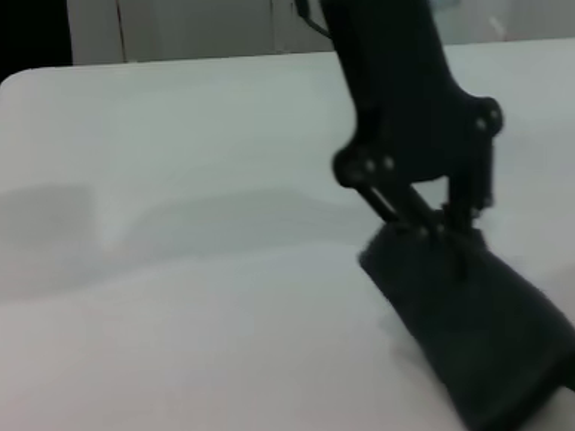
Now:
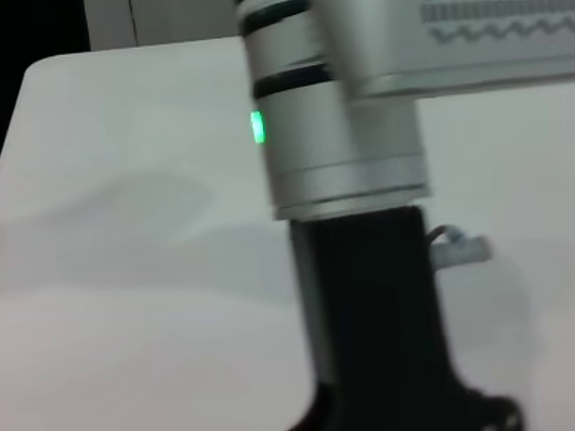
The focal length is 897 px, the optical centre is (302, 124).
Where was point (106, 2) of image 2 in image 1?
[94, 11]
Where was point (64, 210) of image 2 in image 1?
[30, 226]
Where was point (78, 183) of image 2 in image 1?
[46, 199]
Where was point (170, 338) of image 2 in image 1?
[131, 368]
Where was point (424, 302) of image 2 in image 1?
moved
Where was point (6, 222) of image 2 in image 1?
out of view
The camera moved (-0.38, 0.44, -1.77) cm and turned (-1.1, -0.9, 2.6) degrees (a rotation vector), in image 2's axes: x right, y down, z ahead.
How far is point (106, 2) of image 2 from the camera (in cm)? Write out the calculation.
Match in image 1: (94, 11)
Lens distortion: small
With the camera's turn undone = (94, 11) rotated by (1.1, 0.9, -2.6) degrees = (103, 3)
Shift in x = 103 - 106 = -3 px, too small to triangulate
Estimated depth ~ 205.3 cm
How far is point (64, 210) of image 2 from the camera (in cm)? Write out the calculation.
Match in image 1: (30, 226)
Lens distortion: small
With the camera's turn undone = (30, 226) rotated by (1.1, 0.9, -2.6) degrees = (50, 220)
Shift in x = 50 - 64 = -14 px
Pixels from centre = 50 - 302 = -252 px
Depth = (focal length * move right - pixels from centre * move ahead) / shift = (897 * (-0.38) - (-252) * (-1.77)) / (-14) = (-340.86 - 446.04) / (-14) = -786.9 / (-14) = 56.2 cm
